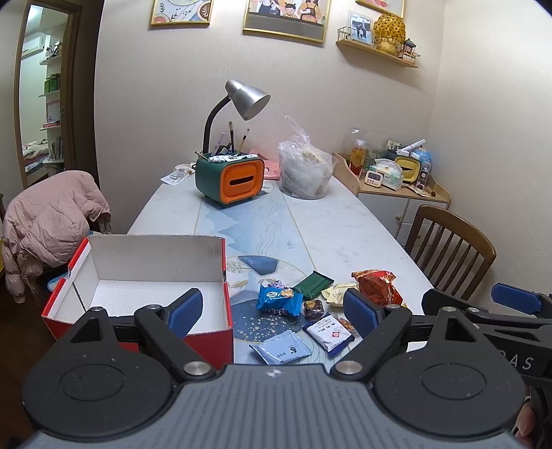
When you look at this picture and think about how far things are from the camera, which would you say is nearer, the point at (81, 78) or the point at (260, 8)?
The point at (260, 8)
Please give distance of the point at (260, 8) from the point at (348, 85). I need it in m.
0.58 m
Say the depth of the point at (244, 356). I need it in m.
0.37 m
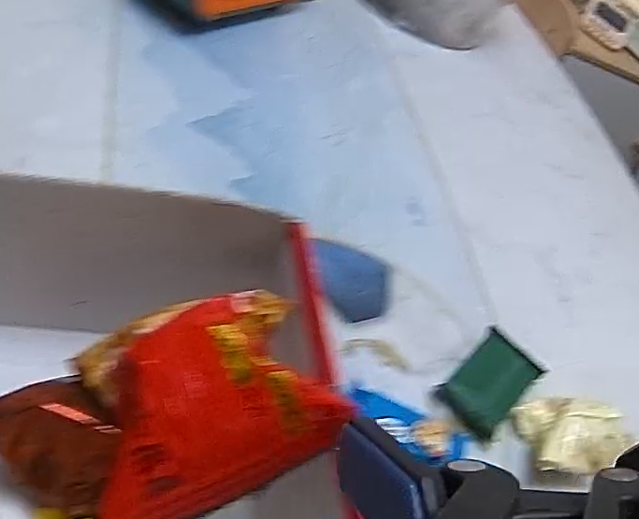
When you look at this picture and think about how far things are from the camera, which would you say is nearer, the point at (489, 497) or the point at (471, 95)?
The point at (489, 497)
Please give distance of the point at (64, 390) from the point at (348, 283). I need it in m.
0.24 m
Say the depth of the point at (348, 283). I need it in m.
0.48 m
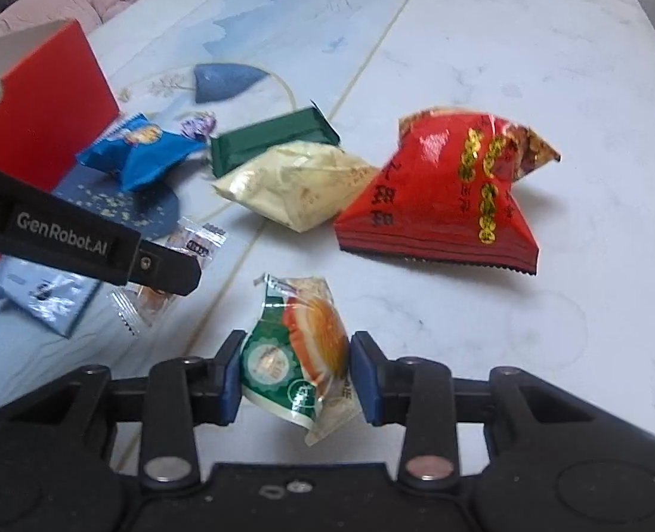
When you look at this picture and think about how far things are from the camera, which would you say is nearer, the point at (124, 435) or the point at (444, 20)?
The point at (124, 435)
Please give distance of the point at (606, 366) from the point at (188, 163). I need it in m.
0.30 m
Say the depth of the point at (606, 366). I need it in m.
0.18 m
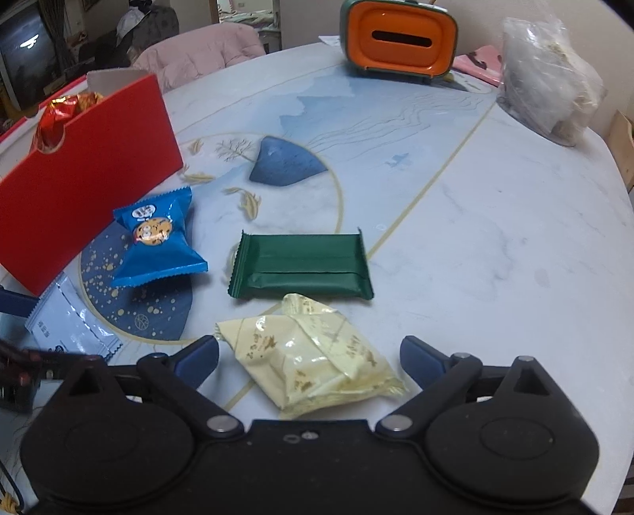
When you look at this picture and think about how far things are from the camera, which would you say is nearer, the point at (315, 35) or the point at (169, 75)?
The point at (169, 75)
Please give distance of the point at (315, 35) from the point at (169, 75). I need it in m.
0.57 m
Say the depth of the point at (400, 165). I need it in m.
0.26 m
